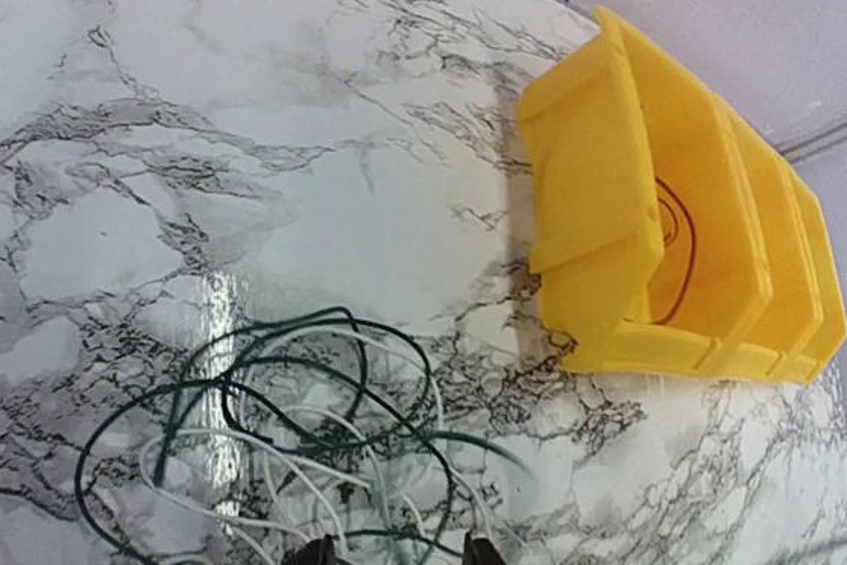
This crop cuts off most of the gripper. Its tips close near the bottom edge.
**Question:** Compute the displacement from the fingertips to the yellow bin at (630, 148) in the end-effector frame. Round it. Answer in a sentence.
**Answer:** The yellow bin at (630, 148) is 0.10 meters right, 0.06 meters up and 0.14 meters forward.

